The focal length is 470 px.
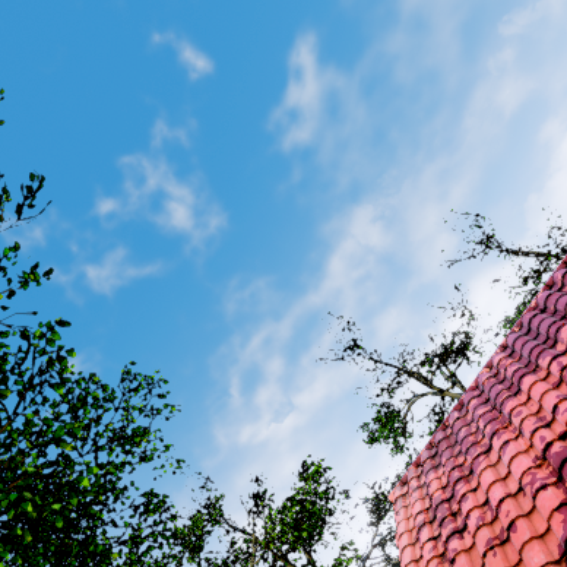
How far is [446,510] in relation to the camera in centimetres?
799

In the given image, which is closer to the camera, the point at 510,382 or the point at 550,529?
the point at 550,529

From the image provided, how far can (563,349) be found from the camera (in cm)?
801

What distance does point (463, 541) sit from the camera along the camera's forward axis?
23.2ft

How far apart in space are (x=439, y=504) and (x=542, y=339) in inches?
139

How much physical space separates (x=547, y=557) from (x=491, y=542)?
43.4 inches

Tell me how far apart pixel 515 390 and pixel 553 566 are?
3758 mm

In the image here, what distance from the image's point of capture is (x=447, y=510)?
797cm

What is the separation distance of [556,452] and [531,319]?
3.87m

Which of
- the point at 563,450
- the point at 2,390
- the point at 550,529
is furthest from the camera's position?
the point at 563,450

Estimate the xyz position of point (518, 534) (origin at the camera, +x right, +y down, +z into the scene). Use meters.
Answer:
(3.02, 3.30, 5.99)

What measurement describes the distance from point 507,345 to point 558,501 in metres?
4.86

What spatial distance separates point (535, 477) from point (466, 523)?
5.16ft

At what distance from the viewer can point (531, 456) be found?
22.8 ft

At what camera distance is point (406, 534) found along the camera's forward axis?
8.79 metres

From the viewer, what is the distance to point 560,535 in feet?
17.6

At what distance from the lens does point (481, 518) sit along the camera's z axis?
697 centimetres

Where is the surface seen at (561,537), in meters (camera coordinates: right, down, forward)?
(3.17, 2.95, 5.34)

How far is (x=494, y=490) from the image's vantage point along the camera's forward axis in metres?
7.07

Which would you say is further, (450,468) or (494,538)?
(450,468)

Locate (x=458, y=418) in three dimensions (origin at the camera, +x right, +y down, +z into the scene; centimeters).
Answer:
(367, 296, 1003)

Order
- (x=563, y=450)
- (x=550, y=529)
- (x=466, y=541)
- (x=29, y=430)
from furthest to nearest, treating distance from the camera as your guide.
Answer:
(x=29, y=430), (x=466, y=541), (x=563, y=450), (x=550, y=529)

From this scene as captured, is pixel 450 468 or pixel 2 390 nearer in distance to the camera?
pixel 2 390
